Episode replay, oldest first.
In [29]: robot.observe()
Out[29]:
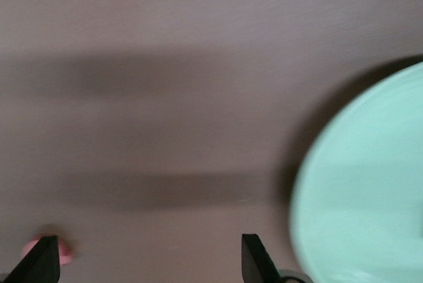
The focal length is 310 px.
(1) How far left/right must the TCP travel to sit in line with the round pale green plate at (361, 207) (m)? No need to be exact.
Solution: 0.15 right
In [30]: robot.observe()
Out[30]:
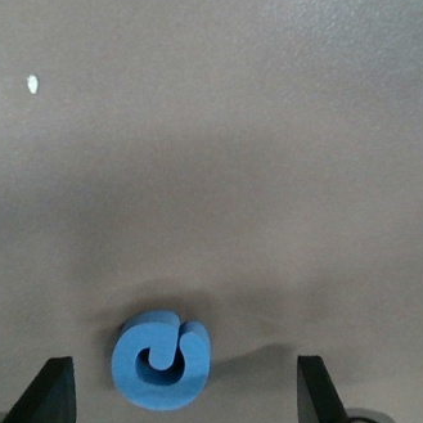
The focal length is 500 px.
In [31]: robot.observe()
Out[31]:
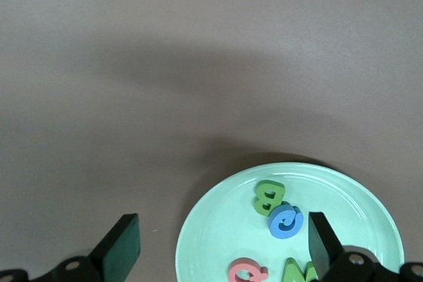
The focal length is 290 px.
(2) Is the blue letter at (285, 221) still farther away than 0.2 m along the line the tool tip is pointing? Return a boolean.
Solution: false
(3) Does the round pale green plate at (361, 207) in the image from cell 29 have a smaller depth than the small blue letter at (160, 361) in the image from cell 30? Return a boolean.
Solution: false
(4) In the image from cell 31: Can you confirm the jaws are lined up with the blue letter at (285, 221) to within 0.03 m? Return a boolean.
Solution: false
